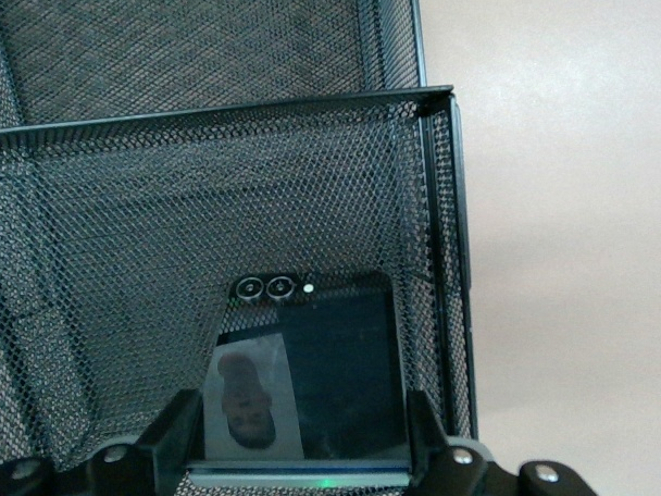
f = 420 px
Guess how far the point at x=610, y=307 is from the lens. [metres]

about 0.356 m

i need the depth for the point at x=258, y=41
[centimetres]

about 29.4 cm

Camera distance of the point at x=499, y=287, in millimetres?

about 342 mm

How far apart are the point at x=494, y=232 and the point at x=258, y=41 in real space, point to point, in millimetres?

about 227 mm

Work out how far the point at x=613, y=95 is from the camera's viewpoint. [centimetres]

about 33.0 cm

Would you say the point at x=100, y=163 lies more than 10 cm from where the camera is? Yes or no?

yes

